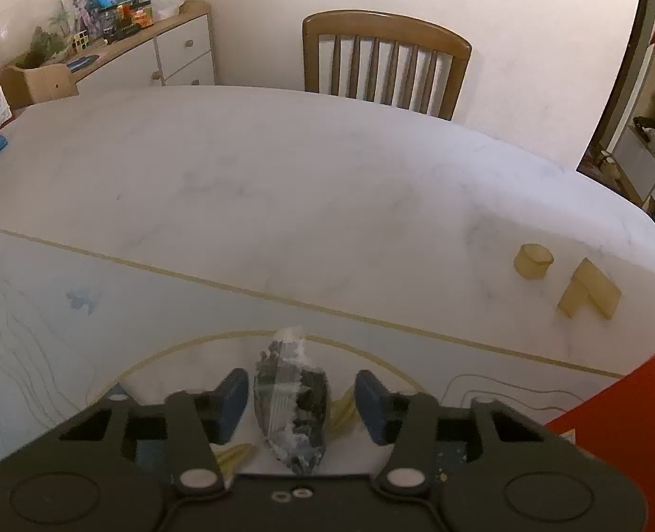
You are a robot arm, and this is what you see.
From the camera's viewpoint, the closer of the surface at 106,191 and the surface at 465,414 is the surface at 465,414.
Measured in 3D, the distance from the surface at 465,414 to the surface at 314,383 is 7.2 centimetres.
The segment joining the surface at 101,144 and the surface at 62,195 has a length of 9.3 centimetres.
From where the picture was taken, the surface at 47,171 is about 31.0 centimetres away.
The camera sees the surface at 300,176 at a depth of 29.6 centimetres.
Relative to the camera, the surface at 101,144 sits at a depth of 33.8 centimetres.
